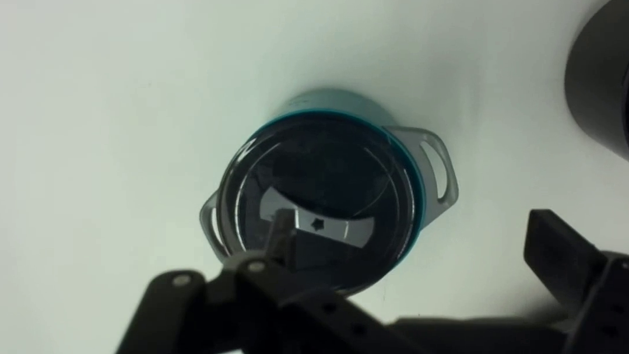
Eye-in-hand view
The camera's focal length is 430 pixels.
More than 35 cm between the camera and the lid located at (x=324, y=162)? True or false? false
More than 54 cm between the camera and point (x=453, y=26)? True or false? false
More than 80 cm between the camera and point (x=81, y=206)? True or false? false
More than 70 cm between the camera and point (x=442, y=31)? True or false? false
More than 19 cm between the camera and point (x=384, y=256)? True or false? true
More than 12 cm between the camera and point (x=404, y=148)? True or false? true
